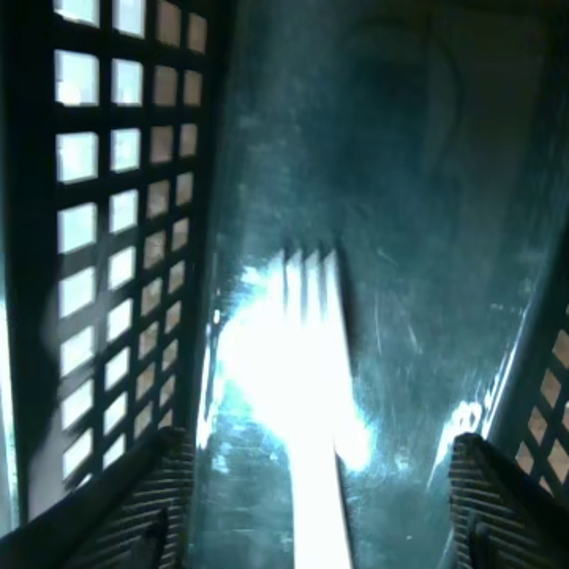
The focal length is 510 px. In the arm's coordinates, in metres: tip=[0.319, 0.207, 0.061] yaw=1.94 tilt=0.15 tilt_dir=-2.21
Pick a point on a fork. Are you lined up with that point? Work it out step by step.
Fork: pixel (310, 331)
Spot straight below the gripper: (335, 327)
Gap right in the picture ≈ -0.007 m
Gap up in the picture ≈ -0.002 m
Picture right, in the arm's axes = (cos(yaw), sin(yaw)) = (cos(1.94), sin(1.94)) = (-0.361, 0.933)
Picture up, in the arm's axes = (-sin(yaw), cos(yaw)) = (-0.933, -0.361)
Move = gap right × picture right + gap up × picture up = -0.007 × (-0.361, 0.933) + (-0.002) × (-0.933, -0.361) = (0.004, -0.006) m
Goal = tip + move = (0.319, 0.207) + (0.004, -0.006) = (0.323, 0.201) m
Distance to move = √(0.004² + (-0.006)²) = 0.007 m
Lined up (within 0.02 m)? 0.007 < 0.02, so yes
